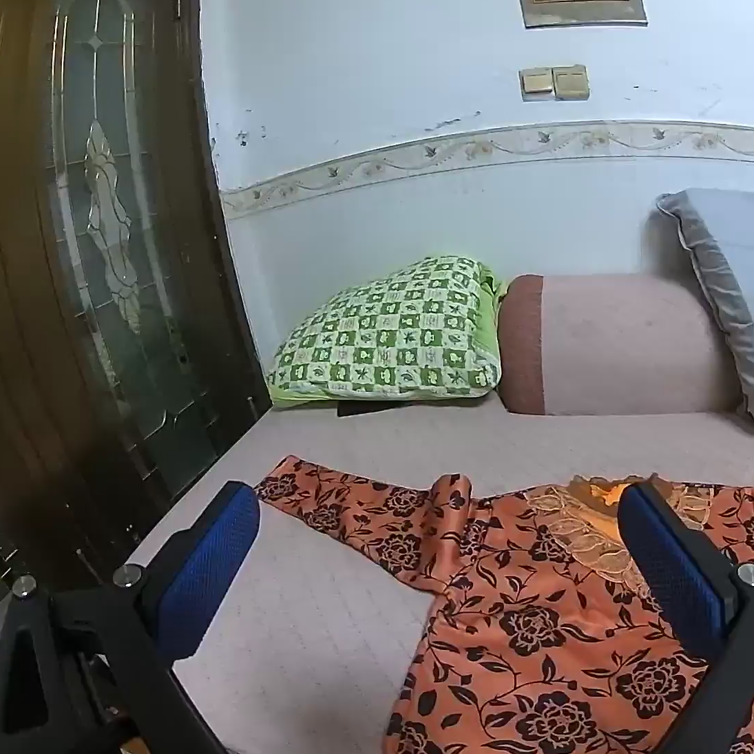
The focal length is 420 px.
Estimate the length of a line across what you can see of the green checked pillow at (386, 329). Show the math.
True span ≈ 48.6 cm
Edge pixels: (289, 333), (496, 326)
Apparent span = √((496 - 289)² + (333 - 326)²) = 207 px
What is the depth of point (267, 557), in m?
0.54
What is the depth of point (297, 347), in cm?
92.9
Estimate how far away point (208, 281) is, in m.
1.16
